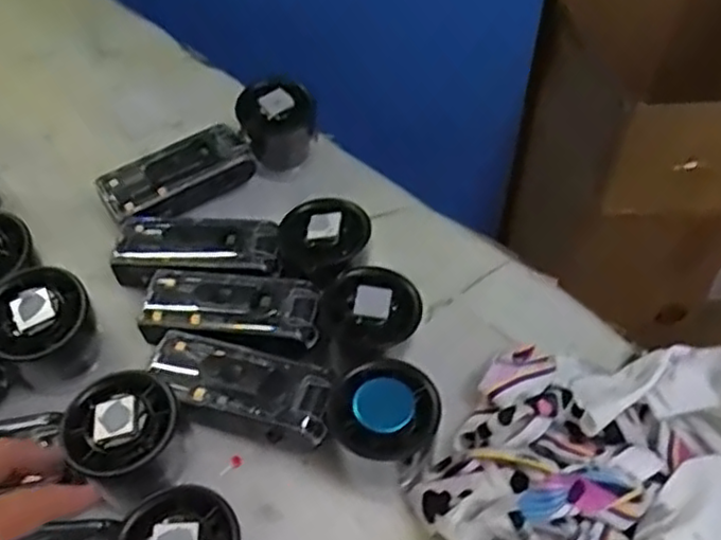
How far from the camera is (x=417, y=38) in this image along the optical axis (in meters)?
1.209

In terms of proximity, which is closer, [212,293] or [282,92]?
[212,293]

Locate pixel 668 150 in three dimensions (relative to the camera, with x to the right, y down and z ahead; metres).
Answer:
(0.401, -0.155, 0.938)

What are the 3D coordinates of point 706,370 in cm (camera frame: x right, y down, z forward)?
(19.8, 5.7, 41.2)

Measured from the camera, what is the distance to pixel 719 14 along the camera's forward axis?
1.256m

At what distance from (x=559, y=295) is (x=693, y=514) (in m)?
0.183

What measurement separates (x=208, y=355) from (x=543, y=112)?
95.1 cm

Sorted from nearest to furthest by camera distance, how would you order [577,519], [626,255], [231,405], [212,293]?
1. [577,519]
2. [231,405]
3. [212,293]
4. [626,255]

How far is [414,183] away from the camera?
4.924 ft

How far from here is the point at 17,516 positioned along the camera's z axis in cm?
27.7

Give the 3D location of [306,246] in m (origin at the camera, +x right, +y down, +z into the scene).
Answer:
(-0.034, -0.015, 0.460)

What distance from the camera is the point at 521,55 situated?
1.391m

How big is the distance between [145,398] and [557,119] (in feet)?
3.358

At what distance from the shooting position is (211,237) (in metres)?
0.483

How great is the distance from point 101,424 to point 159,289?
0.119 metres

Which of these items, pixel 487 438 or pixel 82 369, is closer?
pixel 487 438

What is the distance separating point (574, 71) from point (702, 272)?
376mm

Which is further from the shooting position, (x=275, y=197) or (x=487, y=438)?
(x=275, y=197)

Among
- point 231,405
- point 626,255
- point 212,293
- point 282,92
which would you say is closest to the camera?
point 231,405

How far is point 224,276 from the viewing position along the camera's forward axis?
45.5 centimetres

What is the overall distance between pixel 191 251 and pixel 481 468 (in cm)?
23.6

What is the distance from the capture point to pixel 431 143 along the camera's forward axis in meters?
1.425

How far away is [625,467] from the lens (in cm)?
37.1
